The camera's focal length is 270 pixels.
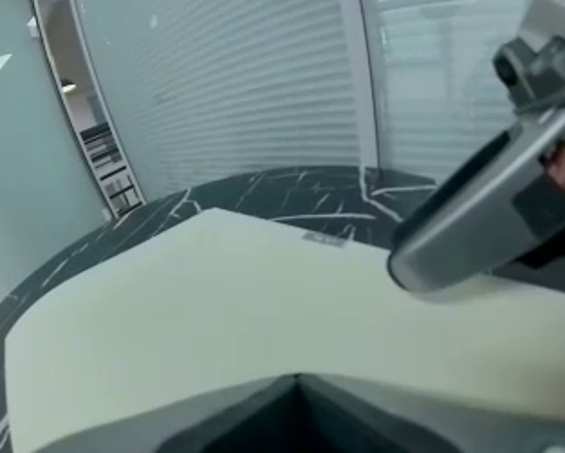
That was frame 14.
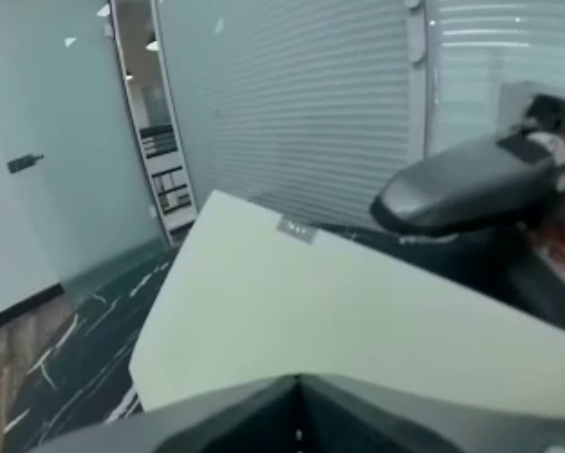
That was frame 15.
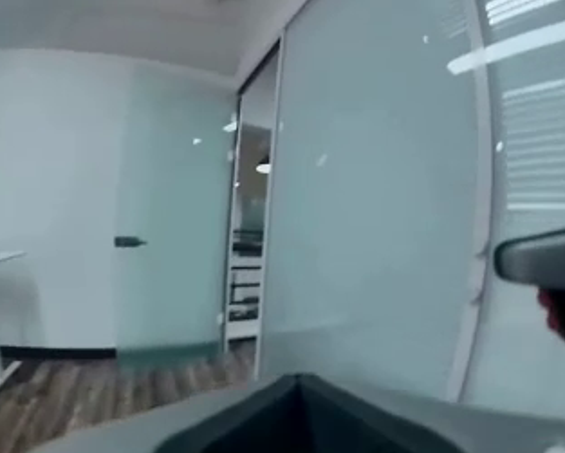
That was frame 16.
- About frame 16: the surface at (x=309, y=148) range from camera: 107.1cm.
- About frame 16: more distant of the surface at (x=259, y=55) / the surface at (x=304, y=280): The surface at (x=259, y=55).
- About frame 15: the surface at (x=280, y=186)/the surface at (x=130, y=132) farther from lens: The surface at (x=130, y=132).
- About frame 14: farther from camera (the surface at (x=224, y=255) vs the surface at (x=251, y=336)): The surface at (x=224, y=255).
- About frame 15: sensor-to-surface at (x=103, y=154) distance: 163.4cm.
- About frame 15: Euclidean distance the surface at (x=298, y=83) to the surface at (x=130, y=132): 158.6cm.
